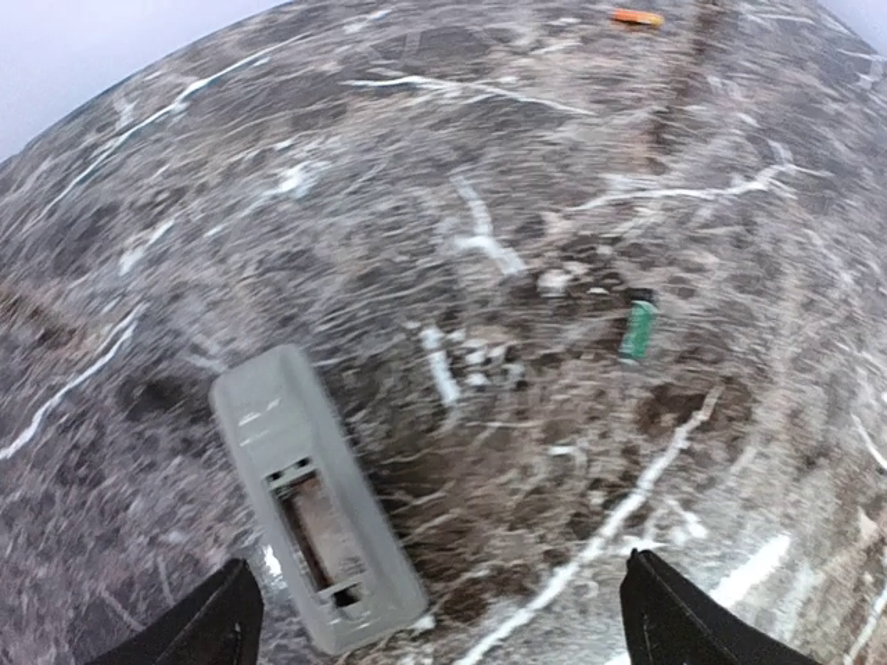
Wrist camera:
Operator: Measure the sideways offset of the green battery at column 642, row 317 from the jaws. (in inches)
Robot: right 3.8
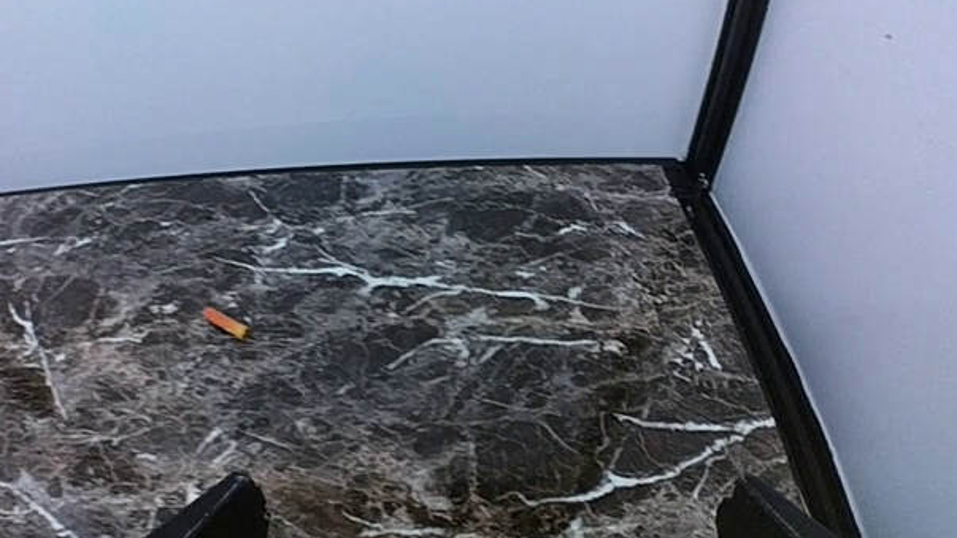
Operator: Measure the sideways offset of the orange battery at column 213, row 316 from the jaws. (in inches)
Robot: left 8.4
